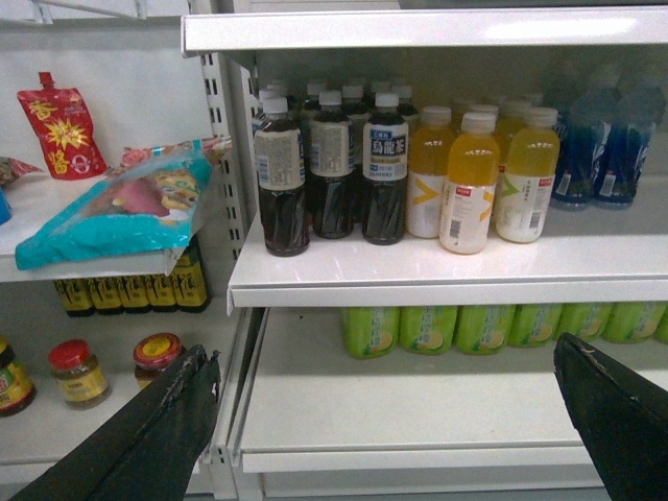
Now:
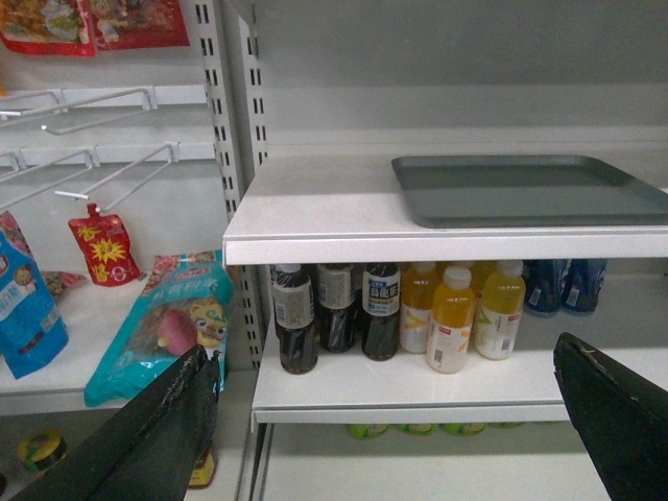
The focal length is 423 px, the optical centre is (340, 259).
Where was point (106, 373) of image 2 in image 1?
[47, 232]
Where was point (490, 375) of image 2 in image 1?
[515, 256]
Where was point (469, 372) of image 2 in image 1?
[490, 254]
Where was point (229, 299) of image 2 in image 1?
[206, 179]
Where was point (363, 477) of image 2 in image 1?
[364, 396]
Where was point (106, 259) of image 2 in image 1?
[65, 144]
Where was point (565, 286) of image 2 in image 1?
[599, 171]
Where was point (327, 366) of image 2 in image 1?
[320, 251]
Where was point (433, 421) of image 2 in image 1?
[448, 307]
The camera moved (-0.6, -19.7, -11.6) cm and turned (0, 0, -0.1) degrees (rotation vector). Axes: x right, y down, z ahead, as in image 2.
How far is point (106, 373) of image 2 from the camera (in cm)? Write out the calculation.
In image 1: (47, 232)
Lens distortion: small
Without the rotation = (47, 232) rotated by (0, 0, 0.1) degrees = (47, 231)
Parallax in y = 231 - 373 = -142 px
Pixels from centre = 231 - 259 = -28 px
Depth = (focal length × move down - pixels from centre × move ahead) / parallax = (423 × (-19.7) - (-28) × (-11.6)) / (-142) = (-8333.1 - 324.8) / (-142) = -8657.9 / (-142) = 61.0 cm
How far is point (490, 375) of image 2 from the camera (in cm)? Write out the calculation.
In image 1: (515, 256)
Lens distortion: small
Without the rotation = (515, 256) rotated by (0, 0, 0.1) degrees = (515, 256)
Parallax in y = 256 - 375 = -119 px
Pixels from centre = 256 - 259 = -3 px
Depth = (focal length × move down - pixels from centre × move ahead) / parallax = (423 × (-19.7) - (-3) × (-11.6)) / (-119) = (-8333.1 - 34.8) / (-119) = -8367.9 / (-119) = 70.3 cm
